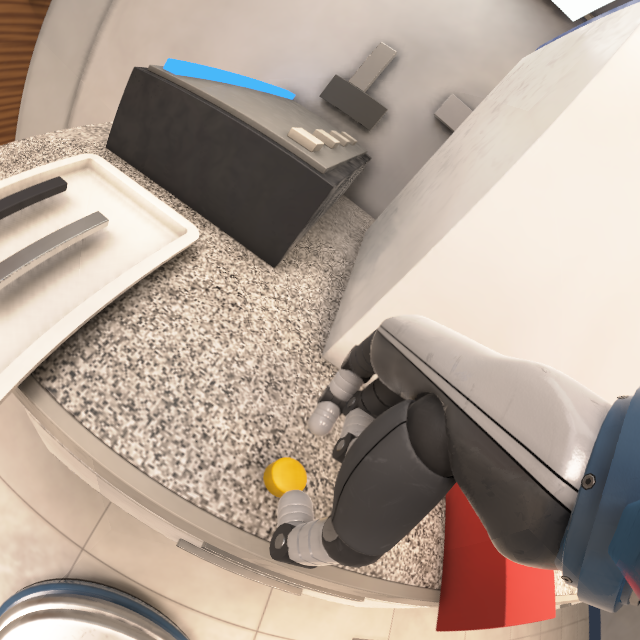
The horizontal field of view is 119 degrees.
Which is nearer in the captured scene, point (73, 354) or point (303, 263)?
point (73, 354)

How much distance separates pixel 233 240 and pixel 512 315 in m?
0.35

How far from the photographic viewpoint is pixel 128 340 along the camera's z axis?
0.731 feet

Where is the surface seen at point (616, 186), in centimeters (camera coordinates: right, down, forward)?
(26.6, -12.0, 16.6)

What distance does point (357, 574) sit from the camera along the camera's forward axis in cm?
19.9

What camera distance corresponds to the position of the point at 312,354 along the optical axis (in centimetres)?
34.8

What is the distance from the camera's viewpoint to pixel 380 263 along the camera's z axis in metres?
0.39

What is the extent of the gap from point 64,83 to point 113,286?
1344 millimetres

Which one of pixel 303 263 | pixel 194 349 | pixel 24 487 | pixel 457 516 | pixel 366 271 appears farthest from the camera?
pixel 24 487

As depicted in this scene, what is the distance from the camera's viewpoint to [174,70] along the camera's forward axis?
28.9 centimetres

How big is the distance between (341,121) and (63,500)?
1368 mm

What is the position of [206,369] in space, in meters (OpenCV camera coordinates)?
(-0.099, 0.043, 0.255)

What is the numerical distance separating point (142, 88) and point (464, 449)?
50.6 centimetres

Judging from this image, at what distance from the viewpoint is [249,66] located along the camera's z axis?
676 millimetres

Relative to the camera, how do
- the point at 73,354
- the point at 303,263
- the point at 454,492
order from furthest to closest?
the point at 303,263
the point at 454,492
the point at 73,354

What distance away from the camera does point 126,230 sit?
28.6 cm

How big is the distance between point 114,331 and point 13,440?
92.5 centimetres

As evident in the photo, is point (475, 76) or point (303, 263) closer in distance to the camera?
point (303, 263)

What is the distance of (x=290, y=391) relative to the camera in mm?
295

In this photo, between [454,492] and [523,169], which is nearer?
[523,169]

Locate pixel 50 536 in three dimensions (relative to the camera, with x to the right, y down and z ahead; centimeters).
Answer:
(-77.0, 61.9, 47.9)

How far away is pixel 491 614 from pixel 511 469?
0.27 meters

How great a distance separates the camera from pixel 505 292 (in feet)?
0.84
